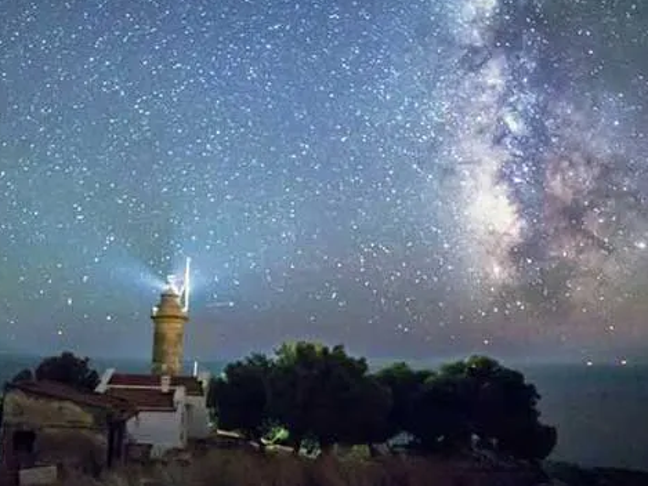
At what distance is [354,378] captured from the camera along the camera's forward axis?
124ft

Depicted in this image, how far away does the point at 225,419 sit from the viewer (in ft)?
141

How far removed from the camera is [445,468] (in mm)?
14331

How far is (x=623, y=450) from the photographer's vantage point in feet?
73.3

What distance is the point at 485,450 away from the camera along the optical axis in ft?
138

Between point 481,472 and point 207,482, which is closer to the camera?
point 207,482

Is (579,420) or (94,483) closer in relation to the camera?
(94,483)

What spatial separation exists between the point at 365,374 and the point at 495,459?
840 cm

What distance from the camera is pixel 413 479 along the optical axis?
1152 cm

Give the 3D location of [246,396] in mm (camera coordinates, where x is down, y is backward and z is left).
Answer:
(9653, -42787, 4842)

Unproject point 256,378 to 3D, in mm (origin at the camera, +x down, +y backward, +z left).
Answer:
(8643, -43351, 4293)

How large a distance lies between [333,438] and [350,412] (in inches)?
69.0

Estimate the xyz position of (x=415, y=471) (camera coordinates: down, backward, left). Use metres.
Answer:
(4.17, -12.53, -1.65)

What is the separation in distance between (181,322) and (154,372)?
4.15m

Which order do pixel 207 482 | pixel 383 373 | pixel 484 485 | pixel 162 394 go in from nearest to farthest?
pixel 207 482, pixel 484 485, pixel 162 394, pixel 383 373

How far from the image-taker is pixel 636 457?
69.9 ft

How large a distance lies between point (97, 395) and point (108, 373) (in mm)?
9999

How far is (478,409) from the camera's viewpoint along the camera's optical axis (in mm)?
42730

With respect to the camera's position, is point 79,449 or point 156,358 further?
point 156,358

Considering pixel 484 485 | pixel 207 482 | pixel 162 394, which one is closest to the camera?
pixel 207 482

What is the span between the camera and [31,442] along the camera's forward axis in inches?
1104

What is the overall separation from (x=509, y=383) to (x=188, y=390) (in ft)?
65.9

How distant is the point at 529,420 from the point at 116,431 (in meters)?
25.5
